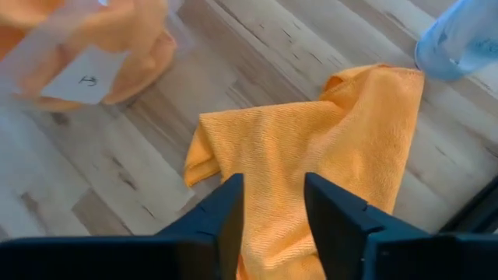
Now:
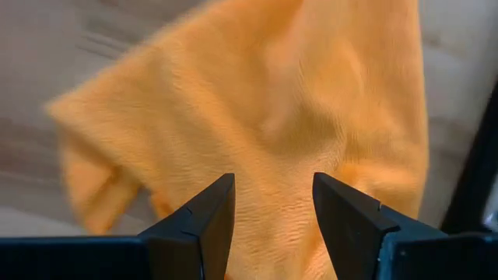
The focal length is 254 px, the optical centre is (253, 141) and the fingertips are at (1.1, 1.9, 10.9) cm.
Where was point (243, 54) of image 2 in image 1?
[299, 133]
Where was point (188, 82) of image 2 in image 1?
[267, 134]
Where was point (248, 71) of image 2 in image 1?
[298, 142]
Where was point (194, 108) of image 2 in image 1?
[264, 147]
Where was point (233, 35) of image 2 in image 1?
[299, 122]
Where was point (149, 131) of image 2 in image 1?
[237, 147]
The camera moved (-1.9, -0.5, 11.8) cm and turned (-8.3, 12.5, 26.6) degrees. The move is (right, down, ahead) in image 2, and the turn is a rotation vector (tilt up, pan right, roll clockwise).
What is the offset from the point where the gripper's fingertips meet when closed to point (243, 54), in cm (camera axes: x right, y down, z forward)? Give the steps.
Same point in image 1: (299, 133)
Lens distortion: small
Corrected for the turn = (299, 133) rotated by (8.3, -12.5, -26.6) degrees = (228, 90)
Parallax in y = 90 - 54 = 36 px
Pixels from centre = 90 - 141 = -51 px
Depth = (focal length × move down - pixels from centre × move ahead) / parallax = (254 × (-0.5) - (-51) × 11.8) / 36 = (-127 - (-601.8)) / 36 = 474.8 / 36 = 13.2 cm
Right of the camera = (x - centre x) × depth / focal length = (243 - 253) × 13.2 / 254 = -0.5 cm
Down from the camera = (y - centre y) × depth / focal length = (54 - 141) × 13.2 / 254 = -4.5 cm
From the fingertips = (right, down, depth) - fingertips = (-0.5, -4.5, 13.2) - (1.1, 1.9, 10.9) = (-1.6, -6.4, 2.3) cm
If I closed now, would that point be between the fingertips? no
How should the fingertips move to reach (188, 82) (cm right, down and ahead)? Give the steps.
Same point in image 1: (267, 134)
Lens distortion: small
Corrected for the turn = (267, 134) rotated by (8.3, -12.5, -26.6) degrees = (199, 105)
Parallax in y = 105 - 82 = 23 px
Pixels from centre = 105 - 141 = -36 px
Depth = (focal length × move down - pixels from centre × move ahead) / parallax = (254 × (-0.5) - (-36) × 11.8) / 23 = (-127 - (-424.8)) / 23 = 297.8 / 23 = 12.9 cm
Right of the camera = (x - centre x) × depth / focal length = (188 - 253) × 12.9 / 254 = -3.3 cm
Down from the camera = (y - centre y) × depth / focal length = (82 - 141) × 12.9 / 254 = -3.0 cm
From the fingertips = (right, down, depth) - fingertips = (-3.3, -3.0, 12.9) - (1.1, 1.9, 10.9) = (-4.4, -4.9, 2.0) cm
If I closed now, would that point be between the fingertips? no
